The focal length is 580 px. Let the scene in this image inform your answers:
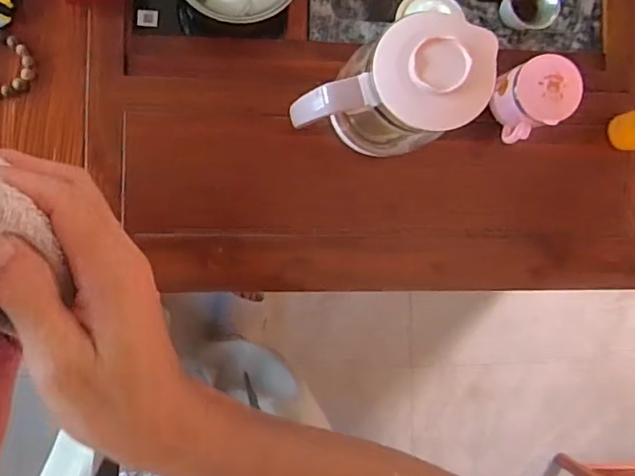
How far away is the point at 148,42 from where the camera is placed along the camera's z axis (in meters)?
0.699

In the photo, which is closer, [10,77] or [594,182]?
[10,77]

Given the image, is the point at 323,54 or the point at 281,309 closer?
the point at 323,54

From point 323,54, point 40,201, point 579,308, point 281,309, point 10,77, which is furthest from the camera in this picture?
point 579,308

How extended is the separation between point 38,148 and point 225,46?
266 millimetres

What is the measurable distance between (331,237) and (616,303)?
1.110 meters

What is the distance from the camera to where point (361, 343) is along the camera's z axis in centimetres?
148.5

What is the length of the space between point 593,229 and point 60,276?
711 millimetres

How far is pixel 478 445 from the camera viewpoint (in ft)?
5.009

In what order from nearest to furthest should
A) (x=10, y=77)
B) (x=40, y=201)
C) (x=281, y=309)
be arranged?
1. (x=40, y=201)
2. (x=10, y=77)
3. (x=281, y=309)

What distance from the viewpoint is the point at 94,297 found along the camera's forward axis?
0.254 metres

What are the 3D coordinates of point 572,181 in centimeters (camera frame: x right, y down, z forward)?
(32.8, -7.7, 77.6)

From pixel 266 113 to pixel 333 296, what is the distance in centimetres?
79.8

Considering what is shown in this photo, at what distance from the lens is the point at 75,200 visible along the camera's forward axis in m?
0.254

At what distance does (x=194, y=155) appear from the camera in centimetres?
70.1

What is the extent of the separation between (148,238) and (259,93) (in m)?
0.226

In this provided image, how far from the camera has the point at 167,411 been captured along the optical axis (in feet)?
0.901

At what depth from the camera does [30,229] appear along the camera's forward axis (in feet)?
0.797

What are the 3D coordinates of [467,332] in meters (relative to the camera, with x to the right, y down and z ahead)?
(0.365, 0.226, 1.513)

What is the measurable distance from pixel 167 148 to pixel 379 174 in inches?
10.52

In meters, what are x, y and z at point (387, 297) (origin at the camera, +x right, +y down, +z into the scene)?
(0.165, 0.139, 1.479)

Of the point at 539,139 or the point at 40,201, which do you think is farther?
the point at 539,139

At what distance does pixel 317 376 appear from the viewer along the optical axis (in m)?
1.450
